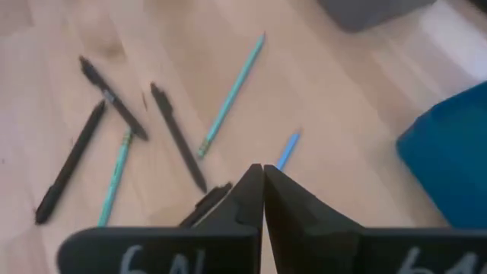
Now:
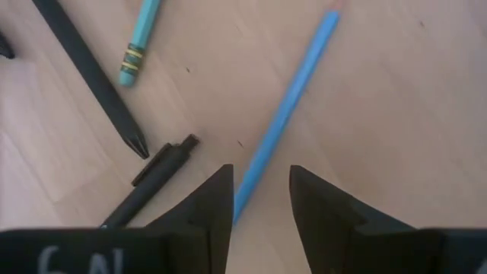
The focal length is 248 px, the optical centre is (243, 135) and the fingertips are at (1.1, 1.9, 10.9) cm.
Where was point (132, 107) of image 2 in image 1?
[201, 168]
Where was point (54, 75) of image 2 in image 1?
[163, 151]
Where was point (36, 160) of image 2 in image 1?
[143, 194]
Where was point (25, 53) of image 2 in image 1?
[151, 139]
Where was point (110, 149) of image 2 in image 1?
[186, 188]
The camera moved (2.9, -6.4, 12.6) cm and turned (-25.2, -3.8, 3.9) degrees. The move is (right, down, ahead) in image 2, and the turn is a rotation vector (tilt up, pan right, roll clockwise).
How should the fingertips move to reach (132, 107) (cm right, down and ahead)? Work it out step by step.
In image 1: (201, 168)
Lens distortion: small
Corrected for the turn = (201, 168) rotated by (25.2, 3.8, -3.9) degrees = (215, 59)
Parallax in x = 215 - 132 = 83 px
Pixels from centre = 215 - 243 = -28 px
Depth = (focal length * move right - pixels from centre * move ahead) / parallax = (248 * 2.9 - (-28) * 12.6) / 83 = (719.2 - (-352.8)) / 83 = 1072 / 83 = 12.9 cm
Right of the camera = (x - centre x) * depth / focal length = (132 - 243) * 12.9 / 248 = -5.8 cm
Down from the camera = (y - centre y) * depth / focal length = (107 - 135) * 12.9 / 248 = -1.5 cm
Offset = (right, down, depth) - fingertips = (-5.8, -1.5, 12.9) - (1.1, 1.9, 10.9) = (-6.9, -3.4, 2.0) cm
Would closing now pinch that exact spot? no
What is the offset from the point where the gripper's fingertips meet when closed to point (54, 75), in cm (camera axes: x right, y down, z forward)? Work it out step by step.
In image 1: (163, 151)
Lens distortion: small
Corrected for the turn = (163, 151) rotated by (25.2, 3.8, -3.9) degrees = (174, 43)
Parallax in x = 174 - 54 = 120 px
Pixels from centre = 174 - 243 = -69 px
Depth = (focal length * move right - pixels from centre * move ahead) / parallax = (248 * 2.9 - (-69) * 12.6) / 120 = (719.2 - (-869.4)) / 120 = 1588.6 / 120 = 13.2 cm
Right of the camera = (x - centre x) * depth / focal length = (54 - 243) * 13.2 / 248 = -10.1 cm
Down from the camera = (y - centre y) * depth / focal length = (75 - 135) * 13.2 / 248 = -3.2 cm
Offset = (right, down, depth) - fingertips = (-10.1, -3.2, 13.2) - (1.1, 1.9, 10.9) = (-11.2, -5.1, 2.3) cm
Would closing now pinch that exact spot? no
